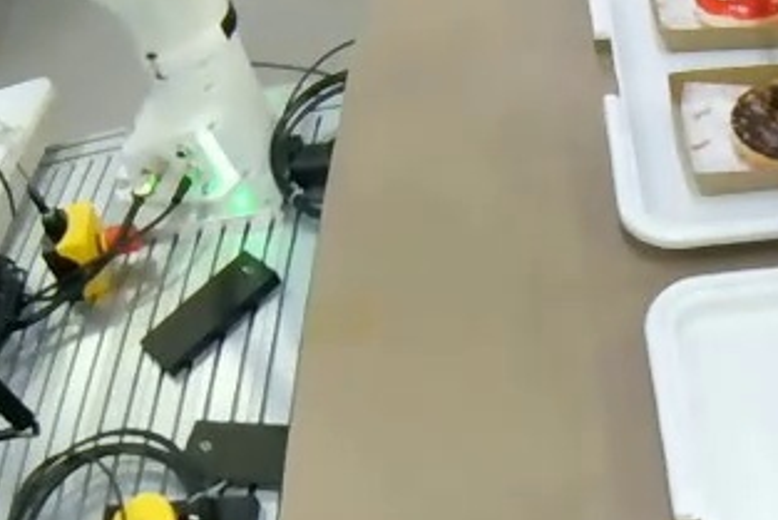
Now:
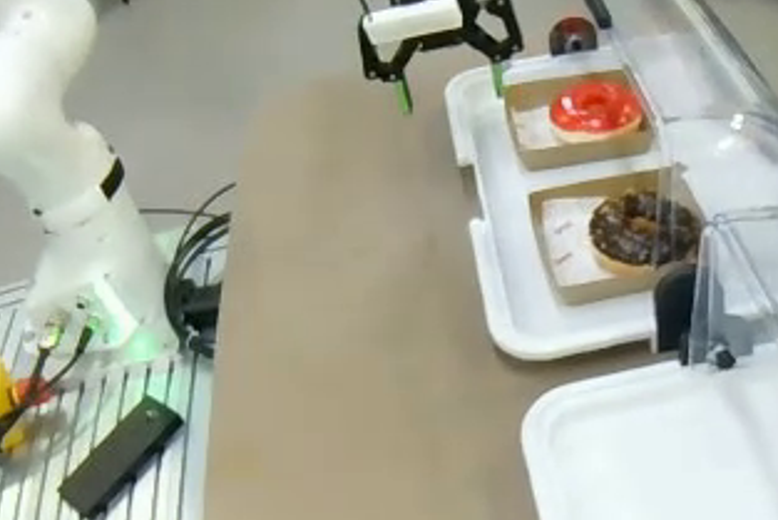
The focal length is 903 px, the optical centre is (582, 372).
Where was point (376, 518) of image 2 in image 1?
[482, 397]
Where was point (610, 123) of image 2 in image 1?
[758, 10]
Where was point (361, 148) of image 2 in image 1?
[491, 13]
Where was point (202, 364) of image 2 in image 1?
[305, 223]
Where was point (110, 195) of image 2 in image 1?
[228, 36]
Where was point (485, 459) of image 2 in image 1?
[605, 345]
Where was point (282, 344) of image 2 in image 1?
[394, 206]
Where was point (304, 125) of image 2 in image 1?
out of view
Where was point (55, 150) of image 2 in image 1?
out of view
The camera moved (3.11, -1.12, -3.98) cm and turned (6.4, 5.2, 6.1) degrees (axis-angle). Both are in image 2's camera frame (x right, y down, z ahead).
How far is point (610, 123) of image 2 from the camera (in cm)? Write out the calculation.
Same point in image 1: (758, 10)
Lens distortion: too large to triangulate
Depth ≈ 87.2 cm
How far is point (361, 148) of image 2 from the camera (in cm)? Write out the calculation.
Same point in image 1: (491, 13)
Lens distortion: too large to triangulate
Depth ≈ 93.5 cm
